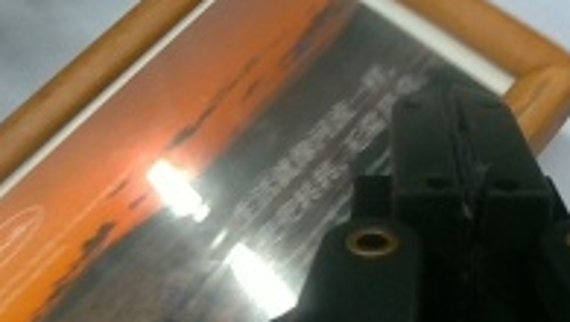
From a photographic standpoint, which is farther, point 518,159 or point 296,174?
point 296,174

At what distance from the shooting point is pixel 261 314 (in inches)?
6.12

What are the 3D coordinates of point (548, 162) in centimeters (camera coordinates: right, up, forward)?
(9.0, -0.1, 20.7)

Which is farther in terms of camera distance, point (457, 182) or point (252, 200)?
point (252, 200)

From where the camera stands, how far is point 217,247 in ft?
0.544

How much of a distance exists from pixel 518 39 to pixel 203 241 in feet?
0.316

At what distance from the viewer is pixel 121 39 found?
19.6 centimetres

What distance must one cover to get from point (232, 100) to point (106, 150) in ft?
0.123

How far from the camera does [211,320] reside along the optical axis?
0.159 meters

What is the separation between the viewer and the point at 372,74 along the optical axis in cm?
17.2

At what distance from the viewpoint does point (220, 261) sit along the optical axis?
6.47 inches

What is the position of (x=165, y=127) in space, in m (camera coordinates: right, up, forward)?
(-0.032, 0.010, 0.184)

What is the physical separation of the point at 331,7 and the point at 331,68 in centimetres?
2.1

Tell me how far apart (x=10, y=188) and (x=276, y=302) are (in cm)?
8.5

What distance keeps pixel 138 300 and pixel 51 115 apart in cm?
6.3

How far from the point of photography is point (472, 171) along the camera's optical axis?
0.078 metres

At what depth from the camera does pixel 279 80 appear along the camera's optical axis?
0.180 m

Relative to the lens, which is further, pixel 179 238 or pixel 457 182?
pixel 179 238

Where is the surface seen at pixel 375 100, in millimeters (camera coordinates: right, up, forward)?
(25, 16, 169)

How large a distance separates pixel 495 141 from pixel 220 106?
110 mm

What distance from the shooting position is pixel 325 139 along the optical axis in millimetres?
169
